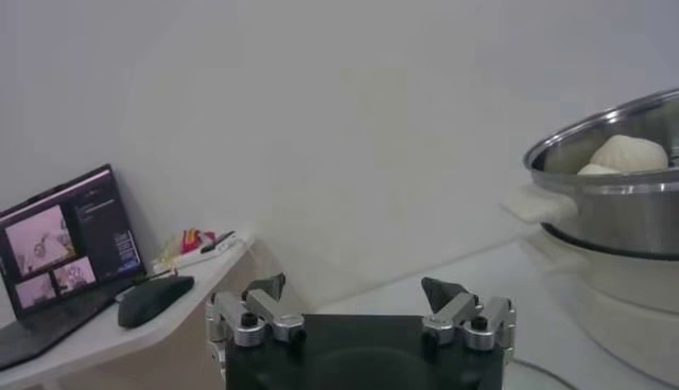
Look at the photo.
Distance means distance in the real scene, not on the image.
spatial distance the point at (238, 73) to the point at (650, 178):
25.2 inches
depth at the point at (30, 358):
19.7 inches
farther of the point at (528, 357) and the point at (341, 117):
The point at (341, 117)
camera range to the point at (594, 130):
17.5 inches
